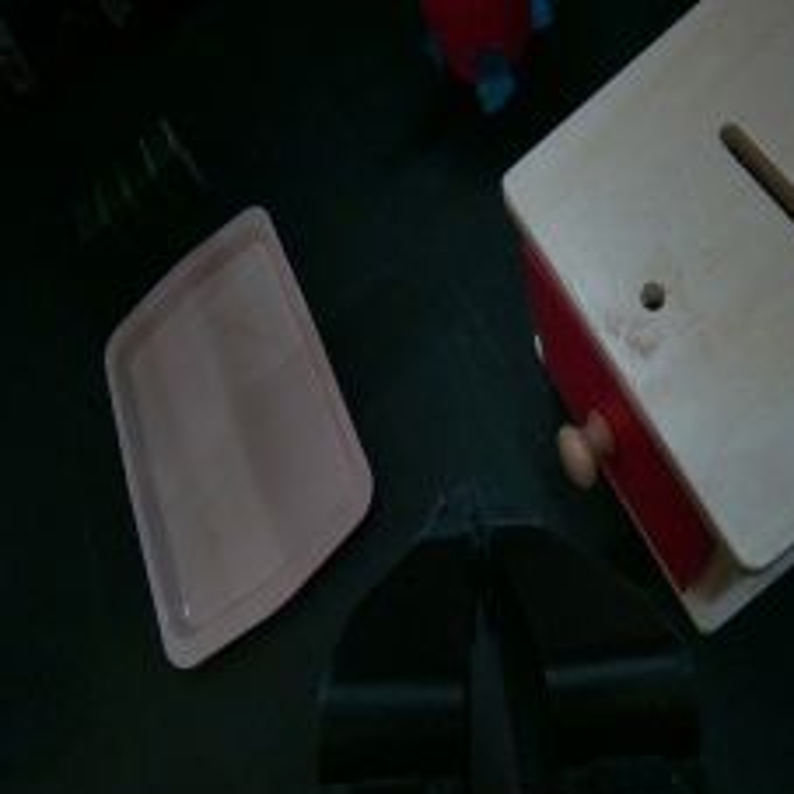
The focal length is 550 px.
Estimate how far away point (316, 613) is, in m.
0.297
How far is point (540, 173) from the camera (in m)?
0.221
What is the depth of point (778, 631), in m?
0.237
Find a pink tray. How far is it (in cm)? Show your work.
Pixel: (246, 466)
Endpoints: (161, 281), (282, 598)
Apparent size = sqrt((282 - 161)^2 + (598 - 281)^2) = 339 px
True size: about 21.2 cm
Distance = focal length * true size / apparent size = 550 * 21.2 / 339 = 34.4 cm
